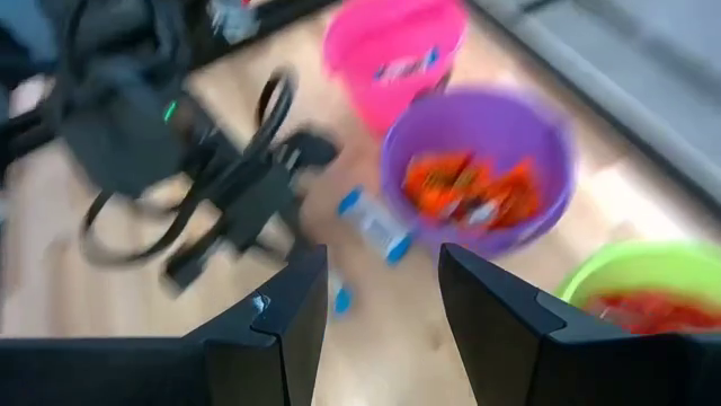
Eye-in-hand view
Operator: Which side of the image centre has room free of the purple bucket at column 479, row 169, right or left?
Robot: Left
Operator: To slide the lime green bucket at column 642, row 287 away from the centre of the photo, which side of it should I push, right or left?
Robot: Left
Operator: Should the operator aim the camera further right or left to frame the purple bucket at column 479, row 169 in the middle?
Robot: Right
